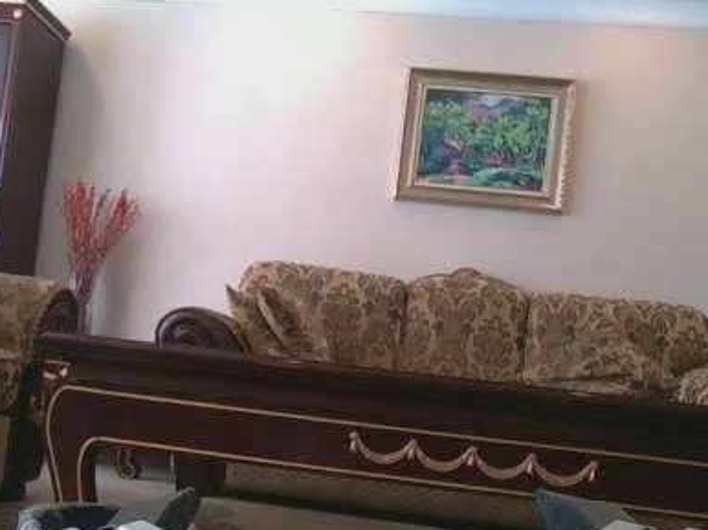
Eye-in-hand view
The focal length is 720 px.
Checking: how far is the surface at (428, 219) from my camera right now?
3.50 metres
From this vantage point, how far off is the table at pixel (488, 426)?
1.31 metres
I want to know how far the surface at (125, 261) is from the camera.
3.59 metres
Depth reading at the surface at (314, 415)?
1.34 metres
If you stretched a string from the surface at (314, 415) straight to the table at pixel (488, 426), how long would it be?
0.32 metres
